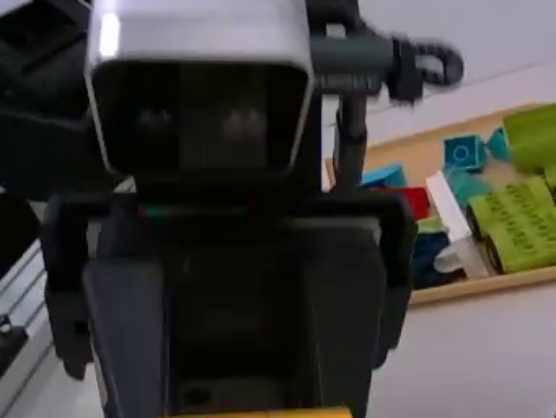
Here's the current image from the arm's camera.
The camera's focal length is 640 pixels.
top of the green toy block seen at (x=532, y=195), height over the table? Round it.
It reaches 3 cm.
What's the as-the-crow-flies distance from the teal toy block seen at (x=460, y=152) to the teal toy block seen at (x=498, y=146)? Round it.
I'd say 3 cm.
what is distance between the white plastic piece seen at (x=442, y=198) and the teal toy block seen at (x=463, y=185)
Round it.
Best guess: 4 cm.
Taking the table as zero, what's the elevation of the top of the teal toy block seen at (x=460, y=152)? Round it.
It reaches 3 cm.
